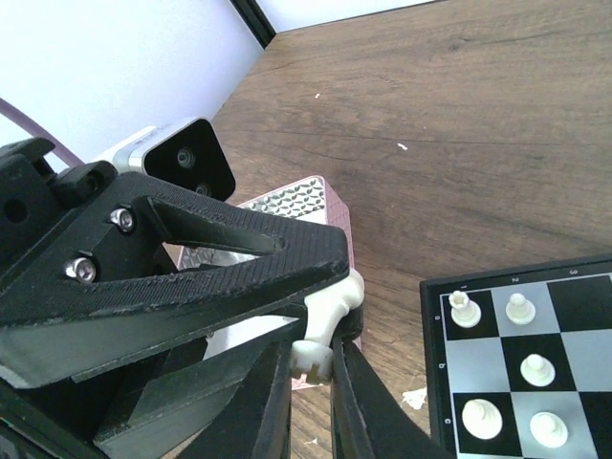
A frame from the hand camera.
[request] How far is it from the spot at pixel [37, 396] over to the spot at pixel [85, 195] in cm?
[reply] About 5.5 centimeters.
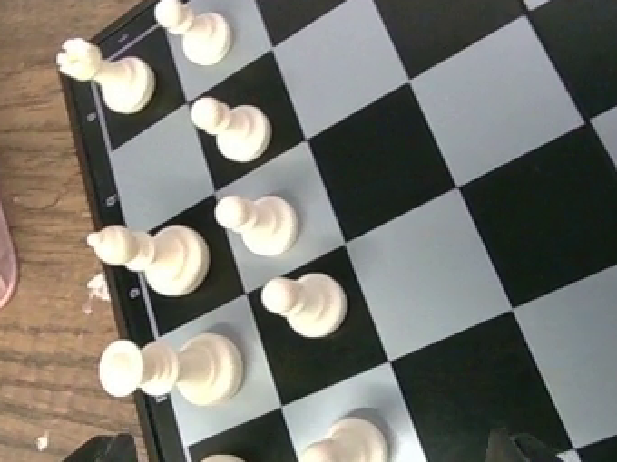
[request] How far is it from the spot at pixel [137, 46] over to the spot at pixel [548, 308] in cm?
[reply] About 15.2 centimeters.
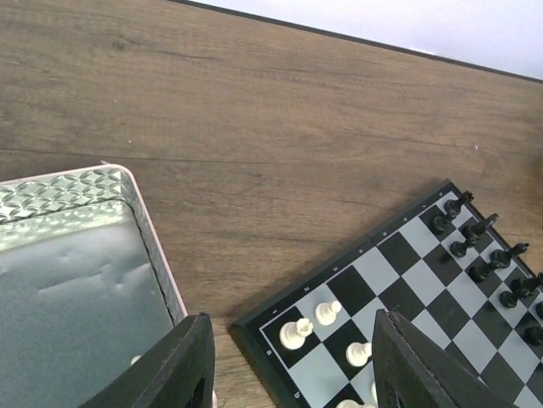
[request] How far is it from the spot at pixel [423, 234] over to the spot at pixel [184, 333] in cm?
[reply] About 31.7 centimeters.
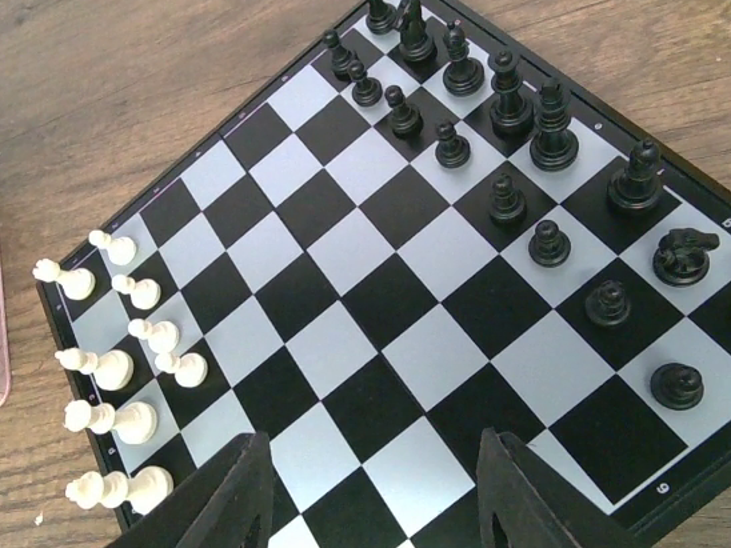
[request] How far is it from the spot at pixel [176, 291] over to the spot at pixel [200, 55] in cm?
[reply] About 18.1 centimeters.
